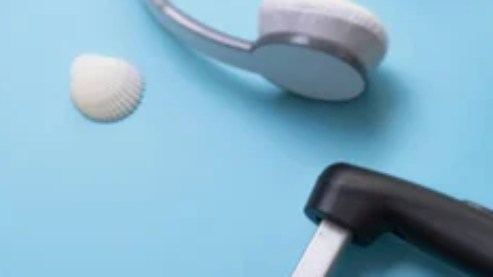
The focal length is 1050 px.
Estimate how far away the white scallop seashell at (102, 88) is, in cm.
72.4
